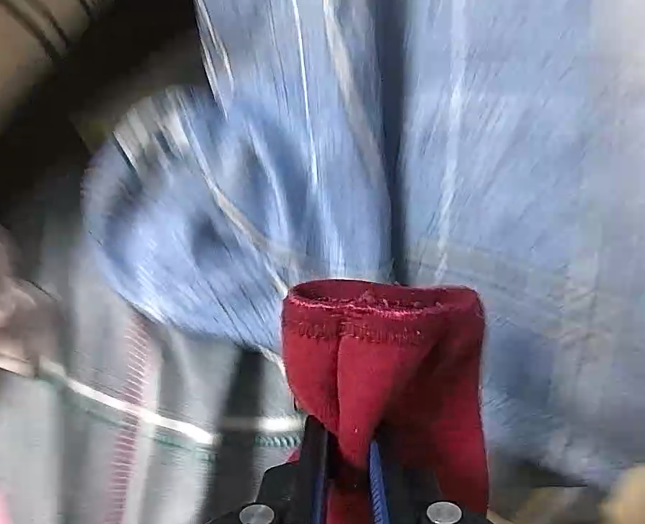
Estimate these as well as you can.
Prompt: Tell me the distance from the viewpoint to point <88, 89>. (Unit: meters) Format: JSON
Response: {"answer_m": 0.283}

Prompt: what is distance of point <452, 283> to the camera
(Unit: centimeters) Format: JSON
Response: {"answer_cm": 17.2}

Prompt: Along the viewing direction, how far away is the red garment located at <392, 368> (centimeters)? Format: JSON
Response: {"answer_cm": 9.0}

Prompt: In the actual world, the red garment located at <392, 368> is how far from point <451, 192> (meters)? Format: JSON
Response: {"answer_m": 0.095}

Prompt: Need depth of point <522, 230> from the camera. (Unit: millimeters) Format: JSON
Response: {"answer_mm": 143}

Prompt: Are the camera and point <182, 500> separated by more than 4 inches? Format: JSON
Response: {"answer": true}

